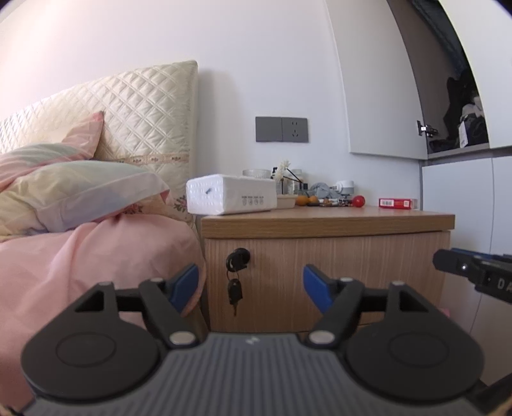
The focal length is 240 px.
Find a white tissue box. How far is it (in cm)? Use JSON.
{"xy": [231, 193], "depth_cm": 33.4}
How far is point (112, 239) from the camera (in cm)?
26.5
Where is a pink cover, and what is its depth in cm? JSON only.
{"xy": [80, 272], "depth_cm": 16.9}
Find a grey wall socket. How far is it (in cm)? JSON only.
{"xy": [282, 129], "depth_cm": 71.9}
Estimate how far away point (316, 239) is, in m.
0.294
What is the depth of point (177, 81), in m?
0.594
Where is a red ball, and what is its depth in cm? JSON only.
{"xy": [358, 201], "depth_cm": 51.4}
